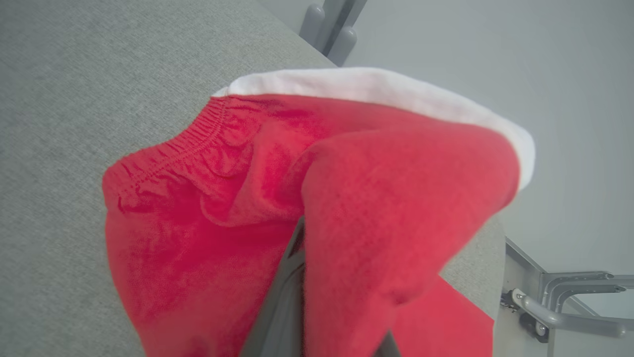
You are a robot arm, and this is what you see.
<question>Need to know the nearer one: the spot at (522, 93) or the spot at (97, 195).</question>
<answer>the spot at (97, 195)</answer>
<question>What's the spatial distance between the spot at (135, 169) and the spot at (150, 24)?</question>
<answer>13.5 centimeters</answer>
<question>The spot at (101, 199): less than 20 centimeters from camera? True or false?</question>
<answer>true</answer>
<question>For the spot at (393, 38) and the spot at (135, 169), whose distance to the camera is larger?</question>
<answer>the spot at (393, 38)</answer>
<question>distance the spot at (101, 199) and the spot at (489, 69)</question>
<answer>55.3 centimeters</answer>
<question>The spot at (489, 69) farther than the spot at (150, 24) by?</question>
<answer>22.4 centimeters</answer>
